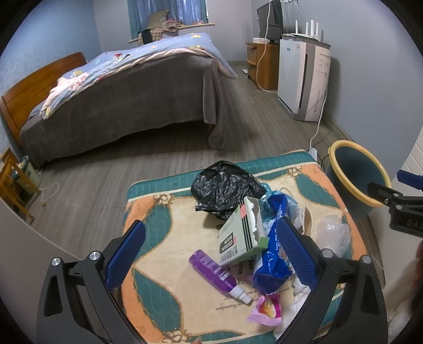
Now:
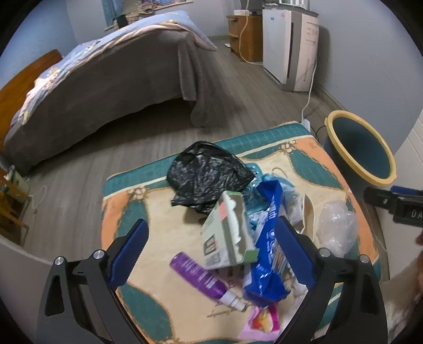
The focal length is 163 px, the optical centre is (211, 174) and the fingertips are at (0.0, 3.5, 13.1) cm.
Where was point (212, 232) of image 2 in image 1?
[230, 231]
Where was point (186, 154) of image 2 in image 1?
[210, 170]
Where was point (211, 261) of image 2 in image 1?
[227, 255]
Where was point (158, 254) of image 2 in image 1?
[177, 252]
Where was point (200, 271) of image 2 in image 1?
[215, 267]
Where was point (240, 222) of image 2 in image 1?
[256, 220]
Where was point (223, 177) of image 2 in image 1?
[240, 191]
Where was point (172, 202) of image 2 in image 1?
[196, 208]
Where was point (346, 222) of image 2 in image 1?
[339, 231]
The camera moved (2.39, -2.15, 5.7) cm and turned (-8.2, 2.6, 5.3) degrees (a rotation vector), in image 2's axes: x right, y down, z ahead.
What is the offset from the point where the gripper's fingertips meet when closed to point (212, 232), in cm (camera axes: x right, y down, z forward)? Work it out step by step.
Same point in image 1: (230, 231)
Lens distortion: small
Corrected for the turn = (230, 231) rotated by (8.2, -2.6, -5.3) degrees = (226, 204)
Disparity in y = 204 - 232 = -28 px
Pixels from centre = 204 - 174 = 30 px
Depth = (focal length × move down - pixels from centre × move ahead) / disparity = (163 × (-2.15) - 30 × 5.7) / (-28) = (-350.45 - 171) / (-28) = -521.45 / (-28) = 18.6 cm
Right of the camera ≈ 0.1 cm
Down from the camera ≈ 6.8 cm
From the fingertips = (right, down, depth) - fingertips = (0.1, 6.8, 18.6) - (0.0, 3.5, 13.1) = (0.1, 3.3, 5.5) cm
Between the fingers? no
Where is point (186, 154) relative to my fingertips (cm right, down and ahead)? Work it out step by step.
Same point in image 1: (210, 170)
Lens distortion: small
Corrected for the turn = (210, 170) rotated by (8.2, -2.6, -5.3) degrees = (201, 147)
Disparity in x = 201 - 186 = 15 px
Pixels from centre = 201 - 211 = -10 px
Depth = (focal length × move right - pixels from centre × move ahead) / disparity = (163 × 2.39 - (-10) × 5.7) / 15 = (389.57 - (-57)) / 15 = 446.57 / 15 = 29.8 cm
Right of the camera ≈ -4.7 cm
Down from the camera ≈ -3.8 cm
From the fingertips = (right, down, depth) - fingertips = (-4.7, -3.8, 29.8) - (0.0, 3.5, 13.1) = (-4.7, -7.3, 16.7) cm
Between the fingers? no
